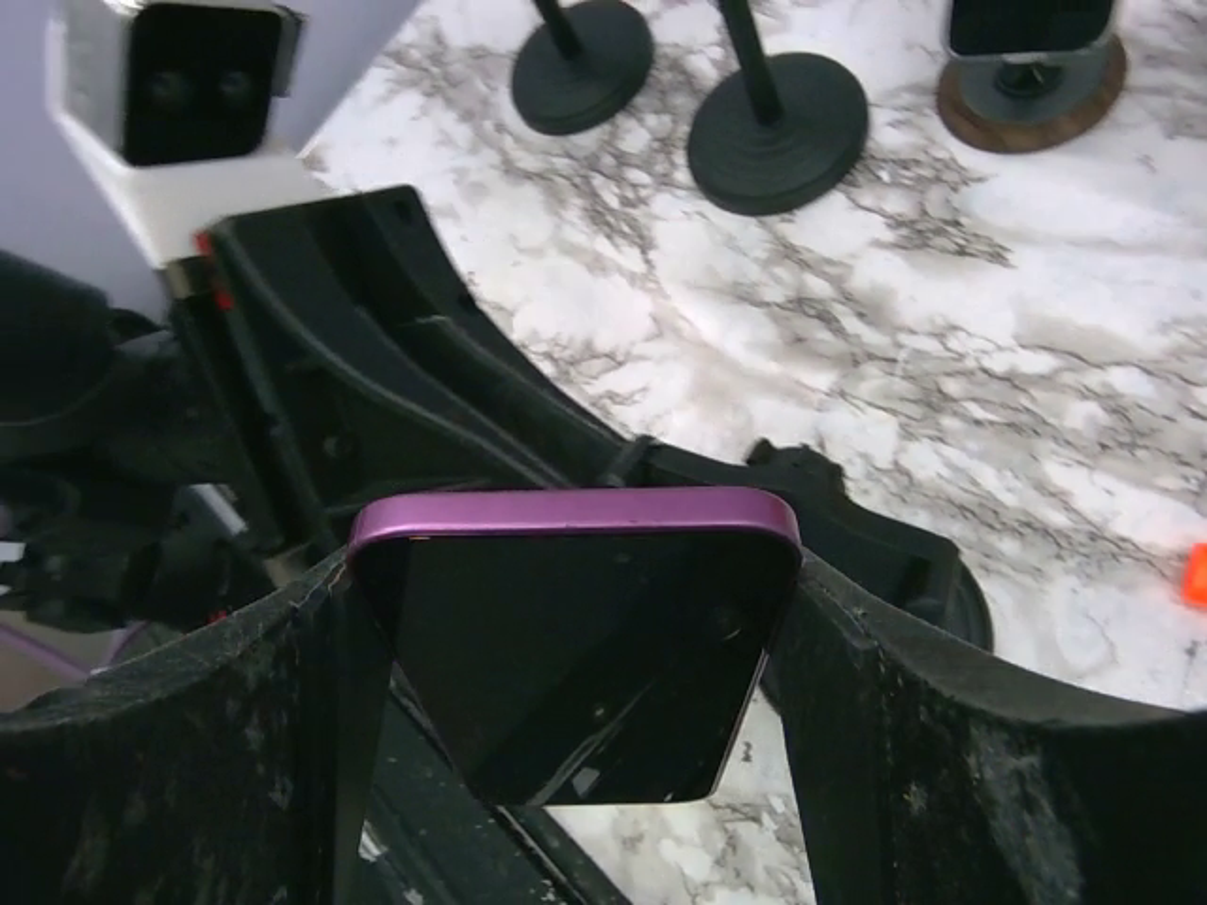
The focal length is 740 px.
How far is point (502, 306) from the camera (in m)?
0.51
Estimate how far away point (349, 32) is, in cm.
66.9
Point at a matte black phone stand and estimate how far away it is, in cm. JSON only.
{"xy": [777, 136], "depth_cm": 44.3}
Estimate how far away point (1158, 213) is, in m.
0.37
